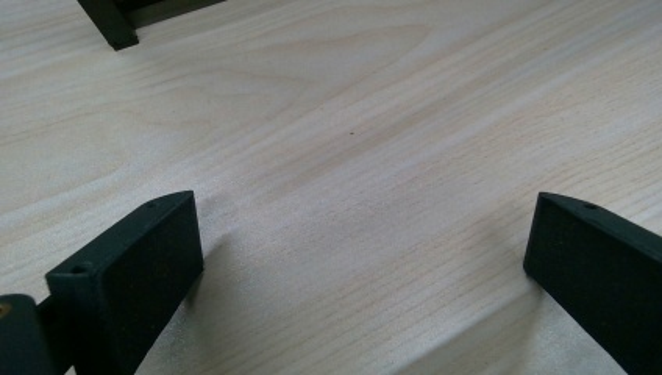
nearer the camera? the rack at 110,22 or pixel 553,328
Pixel 553,328

How far does pixel 623,202 lie from the point of view of this shot?
14.9 cm

Depth reading at pixel 481,360?
12.0 cm

how much deeper in the frame is pixel 338,42 than pixel 63,152
3.4 cm

distance from camera to pixel 283,125?
17.0 cm

What's the distance from my viewpoint to pixel 416,207?
14.9 cm

Between pixel 623,202 and the rack at 110,22, what's the distance?
27.3 cm

How far apart, point to point, are pixel 283,125 and pixel 416,207?
7.6 cm

